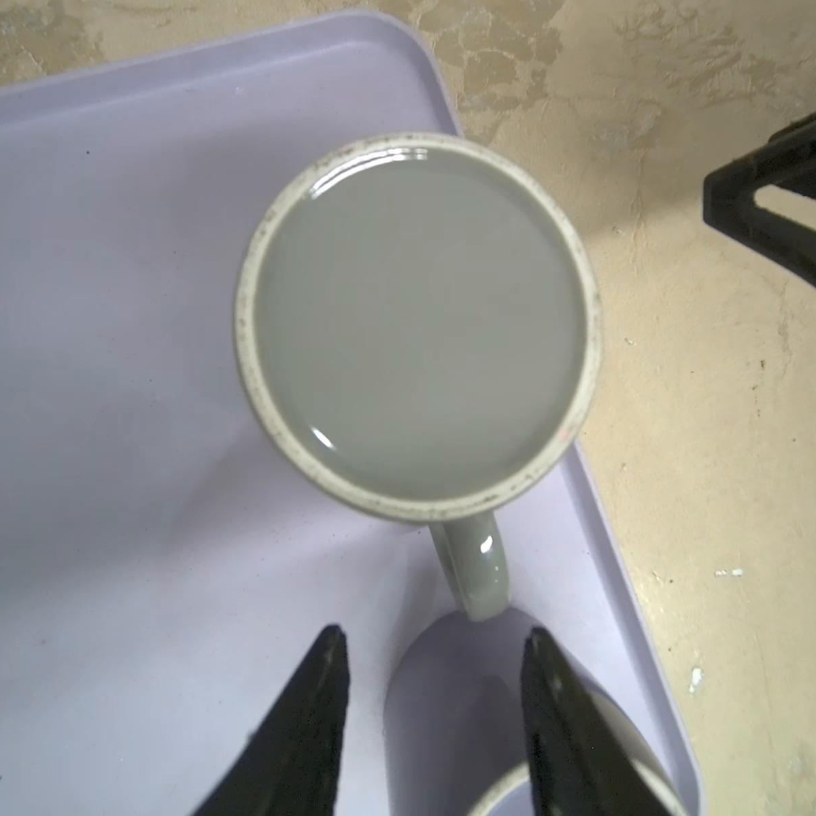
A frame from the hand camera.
(1) Turning the image 90 degrees clockwise, in which half would the lilac tray located at (x=24, y=354) land, bottom or top?
Solution: Top
(2) Which side edge of the frame is the lilac tray located at (x=24, y=354) farthest from: right or left?
Solution: Right
